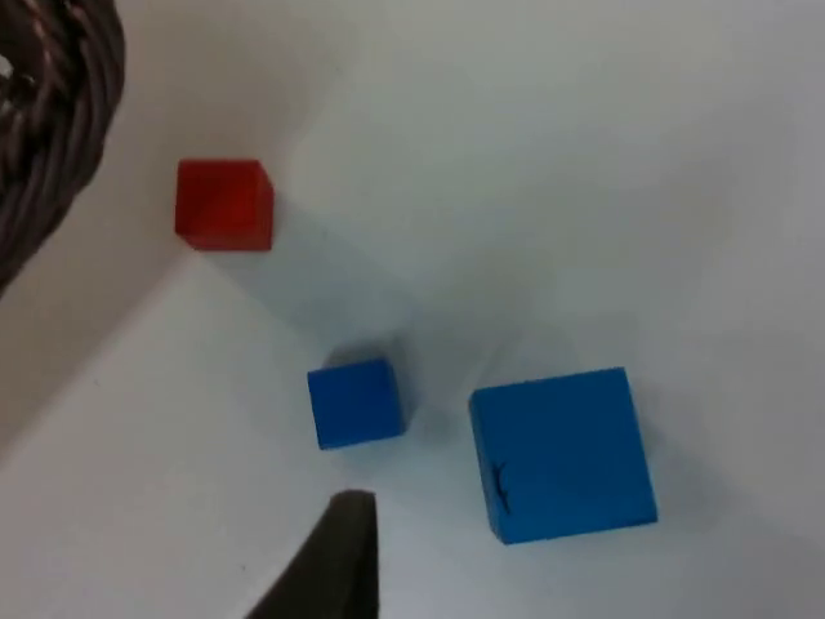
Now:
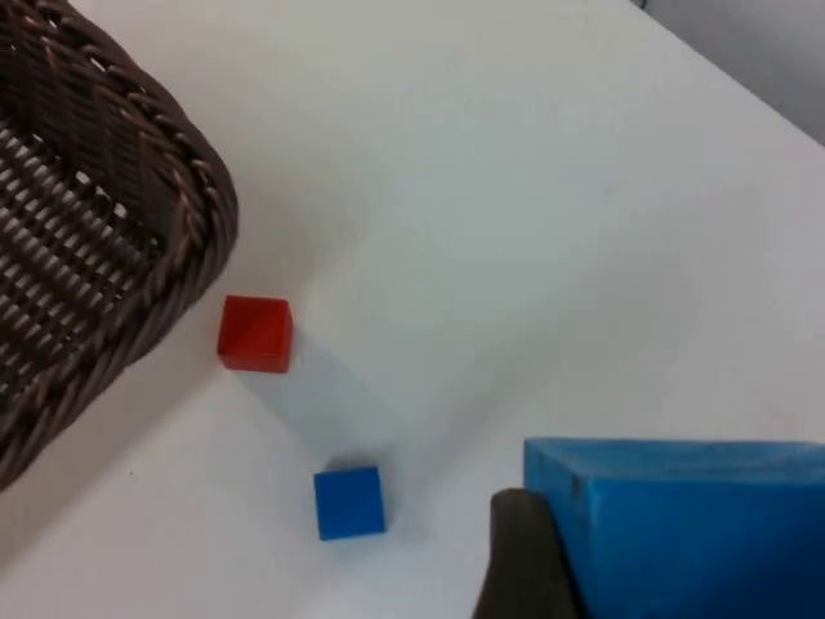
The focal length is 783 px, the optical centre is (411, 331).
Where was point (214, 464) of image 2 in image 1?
[192, 367]
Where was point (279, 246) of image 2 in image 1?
[246, 93]
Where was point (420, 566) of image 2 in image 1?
[447, 471]
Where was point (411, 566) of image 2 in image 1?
[436, 471]
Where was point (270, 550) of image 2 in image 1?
[267, 462]
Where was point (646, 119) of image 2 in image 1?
out of view
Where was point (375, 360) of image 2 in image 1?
[376, 228]
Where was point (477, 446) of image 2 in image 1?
[508, 325]
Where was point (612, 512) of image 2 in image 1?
moved
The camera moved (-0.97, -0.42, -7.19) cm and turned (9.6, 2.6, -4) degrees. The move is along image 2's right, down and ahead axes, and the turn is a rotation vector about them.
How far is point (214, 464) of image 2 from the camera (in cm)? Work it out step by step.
In image 1: (192, 367)
Lens distortion: small
Without the rotation = (192, 367) rotated by (-9.6, -2.6, 4) degrees = (141, 485)
Parallax in x = 141 − 214 = -73 px
Pixels from centre = 141 − 411 = -270 px
Depth = (focal length × move right − pixels from centre × move ahead) / parallax = (783 × (-0.97) − (-270) × (-7.19)) / (-73) = (-759.51 − 1941.3) / (-73) = -2700.81 / (-73) = 37.0 cm
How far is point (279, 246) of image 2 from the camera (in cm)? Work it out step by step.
In image 1: (246, 93)
Lens distortion: small
Without the rotation = (246, 93) rotated by (-9.6, -2.6, 4) degrees = (227, 217)
Parallax in x = 227 − 279 = -52 px
Pixels from centre = 227 − 411 = -184 px
Depth = (focal length × move right − pixels from centre × move ahead) / parallax = (783 × (-0.97) − (-184) × (-7.19)) / (-52) = (-759.51 − 1322.96) / (-52) = -2082.47 / (-52) = 40.0 cm
